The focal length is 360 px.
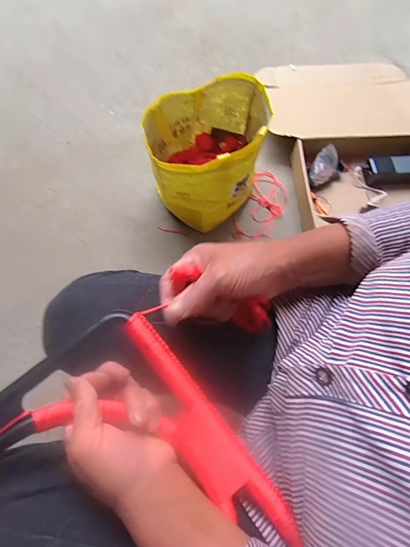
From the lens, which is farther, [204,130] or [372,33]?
[372,33]

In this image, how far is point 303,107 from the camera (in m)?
1.064

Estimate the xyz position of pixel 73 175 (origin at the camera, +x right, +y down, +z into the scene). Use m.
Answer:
(-0.339, -0.256, 0.884)

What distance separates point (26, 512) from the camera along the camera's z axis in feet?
1.011

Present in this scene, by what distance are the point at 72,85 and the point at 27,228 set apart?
409 mm

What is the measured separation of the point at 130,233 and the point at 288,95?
2.083 ft

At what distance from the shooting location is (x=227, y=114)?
0.811 m

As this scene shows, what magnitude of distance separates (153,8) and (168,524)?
1.256m

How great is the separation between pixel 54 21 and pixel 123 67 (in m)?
0.342

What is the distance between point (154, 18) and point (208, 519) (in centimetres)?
124.4

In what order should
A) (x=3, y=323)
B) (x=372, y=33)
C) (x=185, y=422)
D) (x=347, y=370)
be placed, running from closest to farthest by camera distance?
1. (x=347, y=370)
2. (x=185, y=422)
3. (x=3, y=323)
4. (x=372, y=33)

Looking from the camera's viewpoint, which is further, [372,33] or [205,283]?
[372,33]

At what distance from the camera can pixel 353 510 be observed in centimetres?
32.8

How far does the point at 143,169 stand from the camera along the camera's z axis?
34.80 inches

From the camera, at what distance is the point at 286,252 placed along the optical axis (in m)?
0.364

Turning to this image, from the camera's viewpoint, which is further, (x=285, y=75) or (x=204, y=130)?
(x=285, y=75)

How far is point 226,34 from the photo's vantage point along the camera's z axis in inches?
41.56

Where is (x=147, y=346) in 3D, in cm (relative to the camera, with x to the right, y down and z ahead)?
(-5.7, 6.9, 34.8)

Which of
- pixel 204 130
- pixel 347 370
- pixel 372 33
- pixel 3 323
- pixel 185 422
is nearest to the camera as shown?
pixel 347 370

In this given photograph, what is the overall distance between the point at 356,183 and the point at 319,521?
0.792 meters

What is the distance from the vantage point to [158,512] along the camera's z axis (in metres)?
0.286

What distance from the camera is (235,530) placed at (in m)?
0.315

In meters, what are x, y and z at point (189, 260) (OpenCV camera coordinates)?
(-0.017, -0.015, 0.364)
